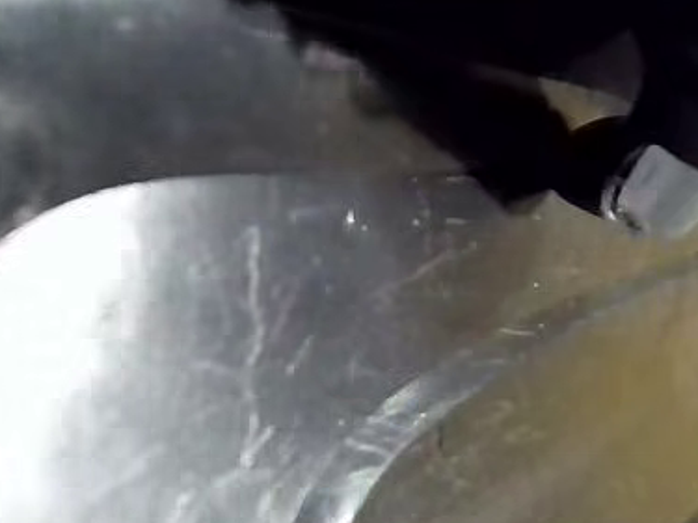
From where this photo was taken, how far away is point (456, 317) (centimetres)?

Roughly 9.4 centimetres.

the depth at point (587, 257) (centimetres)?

It's about 11.3 centimetres away.

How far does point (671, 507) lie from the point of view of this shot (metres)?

Around 0.128 metres.

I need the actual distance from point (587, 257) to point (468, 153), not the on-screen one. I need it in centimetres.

approx 3.9 centimetres

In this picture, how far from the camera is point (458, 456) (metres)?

0.092 metres or so.

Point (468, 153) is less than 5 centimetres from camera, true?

no

